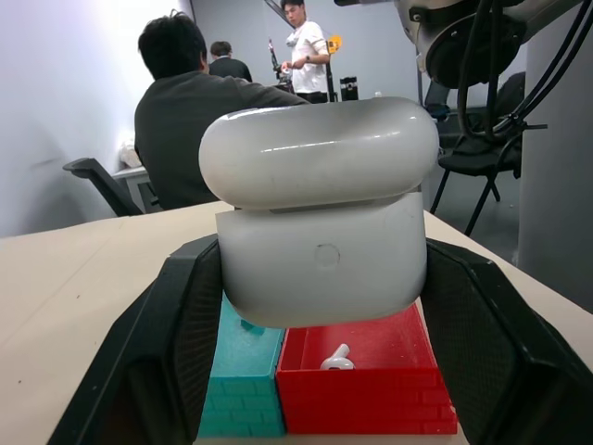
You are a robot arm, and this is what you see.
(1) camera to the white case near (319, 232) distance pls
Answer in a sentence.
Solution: Measured from the camera, the white case near (319, 232) is 8.3 centimeters away.
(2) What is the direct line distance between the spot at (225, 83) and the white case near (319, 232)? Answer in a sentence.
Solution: A straight line from the spot at (225, 83) to the white case near (319, 232) would be 100.7 centimeters long.
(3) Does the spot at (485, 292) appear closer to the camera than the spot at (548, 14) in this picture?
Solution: yes
